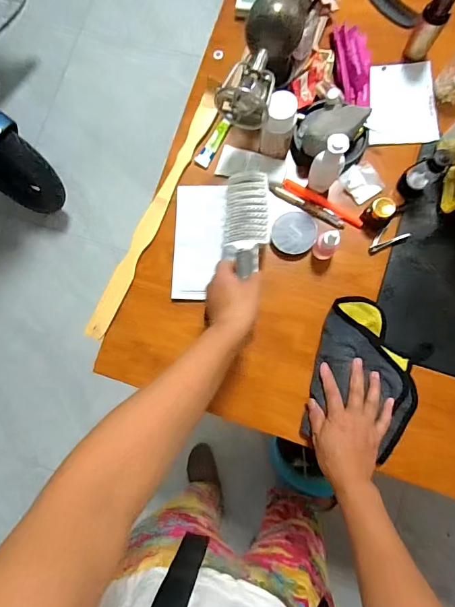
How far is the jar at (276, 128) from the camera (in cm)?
58.9
